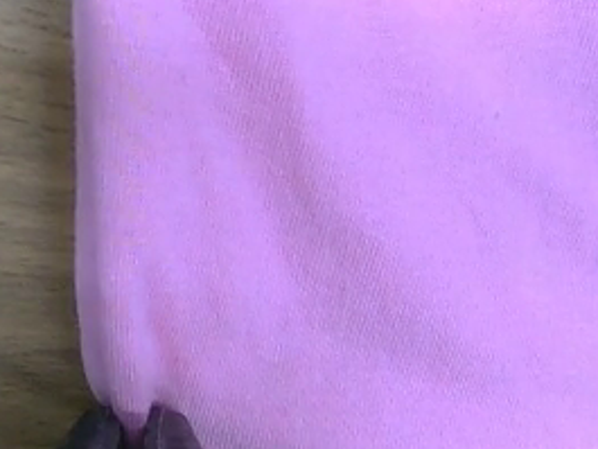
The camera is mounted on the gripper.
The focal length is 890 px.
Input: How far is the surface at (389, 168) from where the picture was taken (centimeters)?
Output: approximately 14.6 centimeters
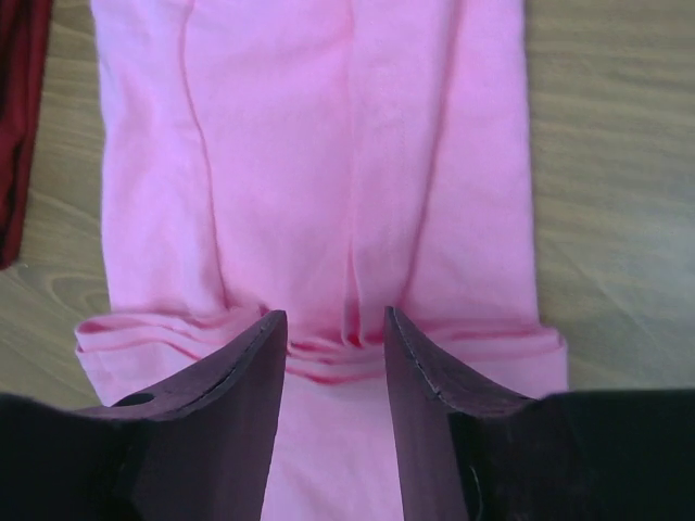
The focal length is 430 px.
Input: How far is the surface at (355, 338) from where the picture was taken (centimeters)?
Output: approximately 19.3 centimeters
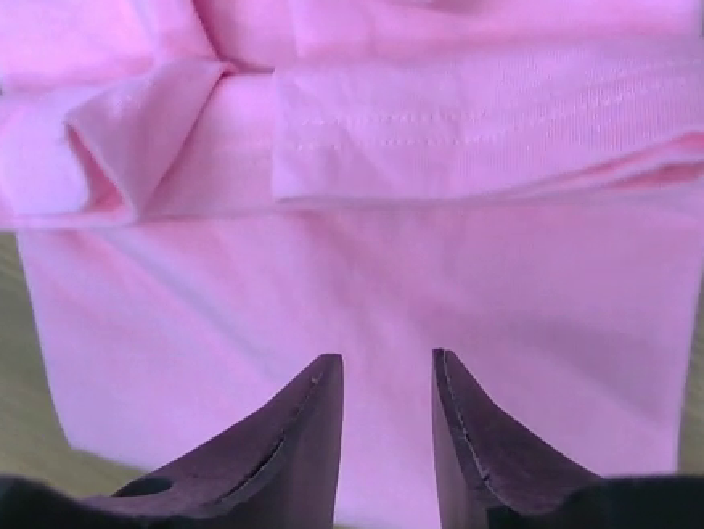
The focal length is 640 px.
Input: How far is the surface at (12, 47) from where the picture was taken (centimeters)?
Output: approximately 22.8 centimeters
